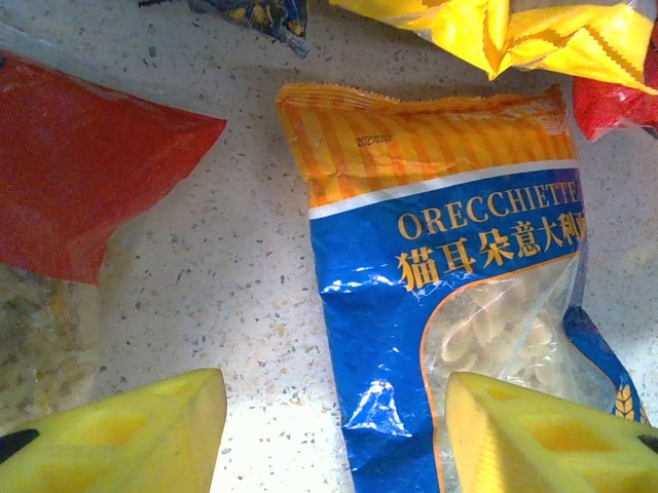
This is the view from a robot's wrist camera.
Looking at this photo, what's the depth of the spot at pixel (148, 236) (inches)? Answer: Looks like 7.0 inches.
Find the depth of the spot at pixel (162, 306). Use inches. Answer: I'd estimate 7.0 inches.
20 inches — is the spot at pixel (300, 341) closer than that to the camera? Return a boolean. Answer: true
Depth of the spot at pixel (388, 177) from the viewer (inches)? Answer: About 6.8 inches from the camera.
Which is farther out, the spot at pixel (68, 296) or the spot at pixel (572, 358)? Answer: My answer is the spot at pixel (572, 358).
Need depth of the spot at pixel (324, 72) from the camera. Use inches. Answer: Close to 8.7 inches.
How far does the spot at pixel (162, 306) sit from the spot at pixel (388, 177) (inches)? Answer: Looks like 4.5 inches.
